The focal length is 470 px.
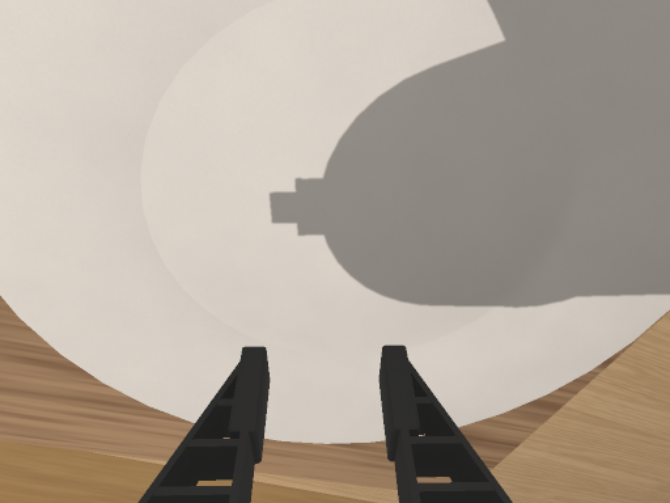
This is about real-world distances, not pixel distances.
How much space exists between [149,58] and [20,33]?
3.1 cm

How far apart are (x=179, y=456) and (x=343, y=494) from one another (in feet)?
0.865

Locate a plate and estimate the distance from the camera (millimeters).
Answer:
[335,195], 165 millimeters

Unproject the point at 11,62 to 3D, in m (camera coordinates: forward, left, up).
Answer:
(0.124, 0.086, 0.050)

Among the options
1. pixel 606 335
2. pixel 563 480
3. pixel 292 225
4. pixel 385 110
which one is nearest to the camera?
pixel 385 110

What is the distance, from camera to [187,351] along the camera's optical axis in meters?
0.204

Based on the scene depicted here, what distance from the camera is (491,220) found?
17.5 centimetres

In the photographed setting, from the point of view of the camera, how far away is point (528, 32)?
0.133 meters

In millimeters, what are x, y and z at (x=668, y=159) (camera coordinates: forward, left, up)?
(154, -110, 30)

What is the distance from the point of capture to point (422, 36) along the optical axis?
0.437 feet

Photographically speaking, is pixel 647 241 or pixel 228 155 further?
pixel 647 241

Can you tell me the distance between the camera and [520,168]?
162 millimetres

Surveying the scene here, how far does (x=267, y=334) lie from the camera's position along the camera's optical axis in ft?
0.685

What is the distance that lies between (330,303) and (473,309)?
2.47 inches

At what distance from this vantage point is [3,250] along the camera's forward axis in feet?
0.525

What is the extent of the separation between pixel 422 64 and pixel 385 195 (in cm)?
4.6

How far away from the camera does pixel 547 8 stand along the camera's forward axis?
0.128 meters

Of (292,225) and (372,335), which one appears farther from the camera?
(372,335)
